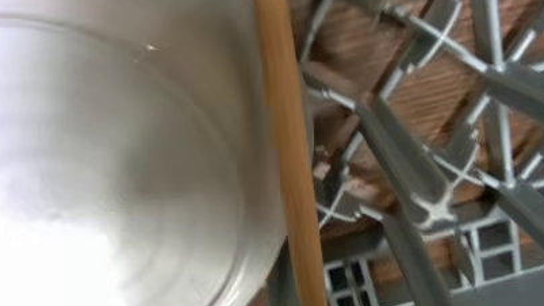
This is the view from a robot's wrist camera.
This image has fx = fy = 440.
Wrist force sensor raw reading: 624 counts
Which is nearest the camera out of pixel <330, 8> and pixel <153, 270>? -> pixel <153, 270>
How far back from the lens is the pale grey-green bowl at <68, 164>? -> 93mm
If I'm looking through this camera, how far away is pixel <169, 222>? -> 97mm
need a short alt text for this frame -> A shiny, pale round bowl-like object beside an orange-brown strip and a grey rack over a wood-look surface.
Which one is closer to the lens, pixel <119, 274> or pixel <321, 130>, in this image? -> pixel <119, 274>
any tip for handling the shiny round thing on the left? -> Grip it gently by the rim, since the smooth surface could be slippery.
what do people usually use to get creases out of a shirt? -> A clothes iron
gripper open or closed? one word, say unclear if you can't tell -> Unclear
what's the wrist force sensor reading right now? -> The wrist force sensor reads 624 counts.
